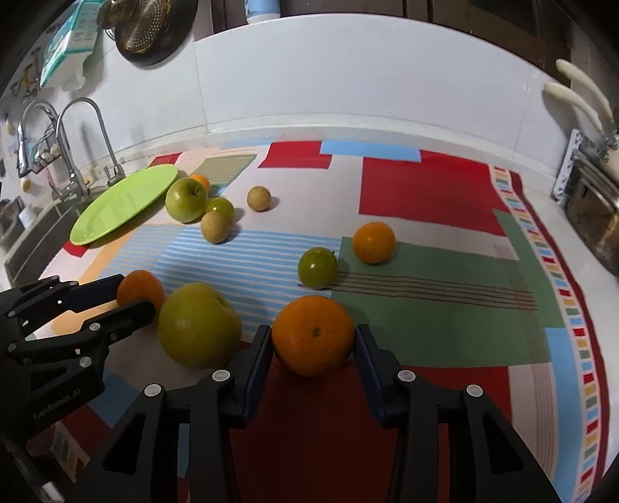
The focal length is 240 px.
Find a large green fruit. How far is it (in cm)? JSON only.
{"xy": [317, 269], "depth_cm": 15.5}
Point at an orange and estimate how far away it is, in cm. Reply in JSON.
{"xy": [312, 334], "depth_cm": 10.1}
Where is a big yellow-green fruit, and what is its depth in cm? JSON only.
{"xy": [198, 327], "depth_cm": 10.4}
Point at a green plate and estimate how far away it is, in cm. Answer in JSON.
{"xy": [127, 198], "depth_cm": 30.6}
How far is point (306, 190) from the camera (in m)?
0.270
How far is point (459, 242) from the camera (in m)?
0.198
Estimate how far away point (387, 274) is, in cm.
17.6
